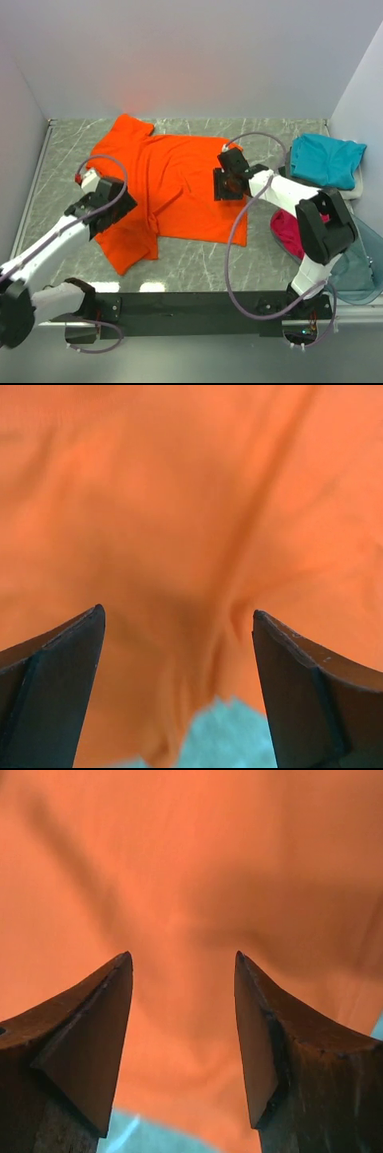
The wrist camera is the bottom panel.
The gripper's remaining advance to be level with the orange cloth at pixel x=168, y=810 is 6.3 centimeters.
